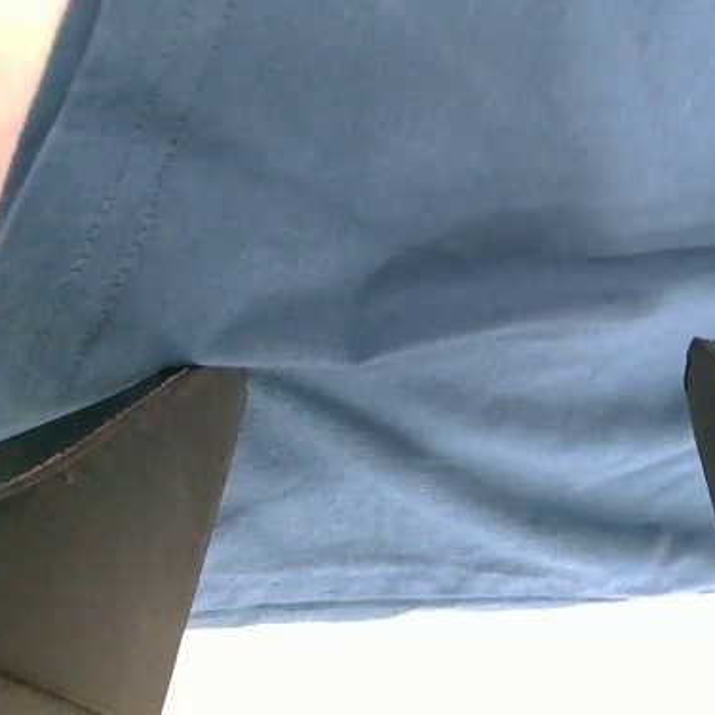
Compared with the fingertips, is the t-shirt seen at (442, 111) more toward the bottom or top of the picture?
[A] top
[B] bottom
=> [A]
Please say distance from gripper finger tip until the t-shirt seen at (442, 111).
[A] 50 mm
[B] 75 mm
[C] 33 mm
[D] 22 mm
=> [A]
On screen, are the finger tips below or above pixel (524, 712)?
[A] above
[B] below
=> [A]
